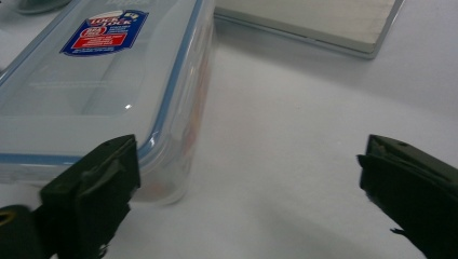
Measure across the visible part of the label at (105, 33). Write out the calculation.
Actual size ≈ 6.4 cm
Edges: (67, 42), (142, 25)
Size in the image = √((142 - 67)² + (42 - 25)²) = 77 px
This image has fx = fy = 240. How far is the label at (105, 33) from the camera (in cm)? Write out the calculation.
Distance = focal length × actual size / size in the image = 240 × 6.4 / 77 = 19.9 cm
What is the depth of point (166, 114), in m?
0.138
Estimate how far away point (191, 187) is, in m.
0.162
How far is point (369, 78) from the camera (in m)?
0.200
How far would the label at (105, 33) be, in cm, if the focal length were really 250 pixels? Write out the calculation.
Distance = focal length × actual size / size in the image = 250 × 6.4 / 77 = 20.8 cm
